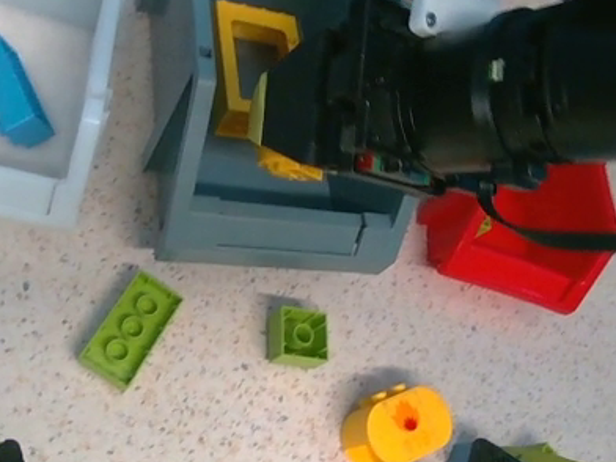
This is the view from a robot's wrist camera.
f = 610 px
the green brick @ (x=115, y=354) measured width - 30 mm
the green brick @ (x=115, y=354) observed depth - 340 mm
